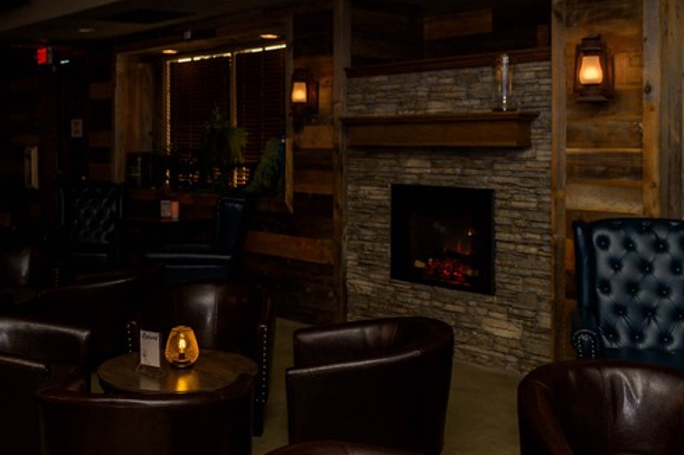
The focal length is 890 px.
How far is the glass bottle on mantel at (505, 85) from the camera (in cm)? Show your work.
Edges: (504, 53), (504, 111)
Physical size: about 35.1 cm
Apparent size = 111 - 53 = 58 px
Depth = focal length * physical size / apparent size = 890 * 35.1 / 58 = 538.6 cm
